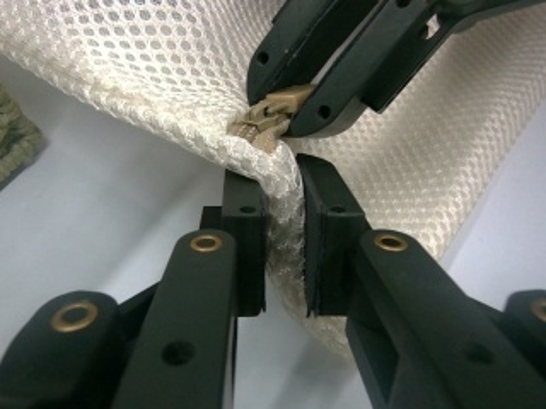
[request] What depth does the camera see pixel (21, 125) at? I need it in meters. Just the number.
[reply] 0.12
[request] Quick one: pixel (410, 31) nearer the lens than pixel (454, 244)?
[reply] yep
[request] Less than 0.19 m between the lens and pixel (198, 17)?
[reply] yep
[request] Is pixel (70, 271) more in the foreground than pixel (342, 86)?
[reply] nope
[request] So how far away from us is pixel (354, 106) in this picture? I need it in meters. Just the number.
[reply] 0.09
